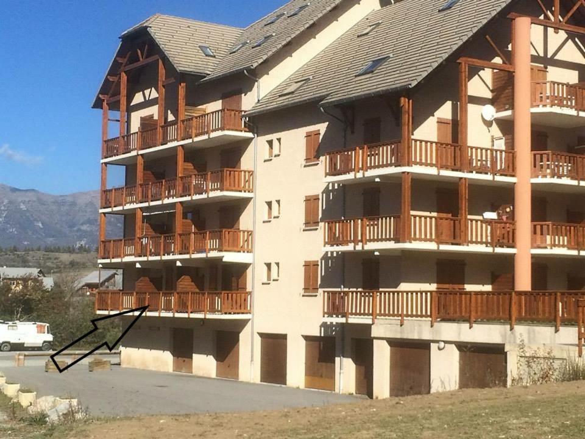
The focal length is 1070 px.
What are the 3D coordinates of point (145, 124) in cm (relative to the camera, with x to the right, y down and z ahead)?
(-747, -481, 5431)

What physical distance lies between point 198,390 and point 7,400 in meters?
7.66

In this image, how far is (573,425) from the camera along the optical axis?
17734 millimetres

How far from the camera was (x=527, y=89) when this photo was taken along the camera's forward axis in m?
38.3

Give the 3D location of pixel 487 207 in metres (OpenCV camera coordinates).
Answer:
(7.21, -0.44, 39.47)

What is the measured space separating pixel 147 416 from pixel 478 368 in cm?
1156

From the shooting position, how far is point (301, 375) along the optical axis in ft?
139

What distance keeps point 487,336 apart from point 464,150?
8.31m

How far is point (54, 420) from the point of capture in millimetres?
24594

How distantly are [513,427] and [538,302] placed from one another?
11871 mm

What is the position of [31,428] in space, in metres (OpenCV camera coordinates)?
(-5.98, 4.78, 24.50)

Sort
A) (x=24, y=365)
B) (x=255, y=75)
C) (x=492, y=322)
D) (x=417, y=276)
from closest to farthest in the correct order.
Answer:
(x=492, y=322), (x=417, y=276), (x=255, y=75), (x=24, y=365)

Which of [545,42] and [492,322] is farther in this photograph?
[545,42]

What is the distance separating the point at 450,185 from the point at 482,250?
2.87m

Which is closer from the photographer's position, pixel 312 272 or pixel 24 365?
pixel 312 272

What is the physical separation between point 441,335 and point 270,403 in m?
5.75

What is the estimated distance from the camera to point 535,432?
17.5m

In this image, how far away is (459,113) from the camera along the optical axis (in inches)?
1513

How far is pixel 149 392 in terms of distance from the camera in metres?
38.4

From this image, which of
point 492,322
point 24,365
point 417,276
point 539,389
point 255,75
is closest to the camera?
point 539,389

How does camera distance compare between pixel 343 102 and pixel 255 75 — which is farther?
pixel 255 75

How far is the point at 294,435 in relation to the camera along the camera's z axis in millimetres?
19453

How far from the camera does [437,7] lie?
141ft
